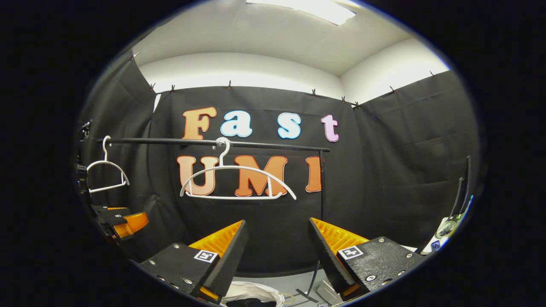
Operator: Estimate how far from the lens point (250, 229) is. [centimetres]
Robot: 86.1 centimetres.
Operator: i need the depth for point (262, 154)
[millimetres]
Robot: 1009 millimetres.
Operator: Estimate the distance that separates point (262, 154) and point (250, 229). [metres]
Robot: 0.645 metres.
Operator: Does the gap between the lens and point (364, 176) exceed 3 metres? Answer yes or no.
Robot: No.
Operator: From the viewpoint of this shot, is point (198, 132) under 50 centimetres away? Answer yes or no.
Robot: No.
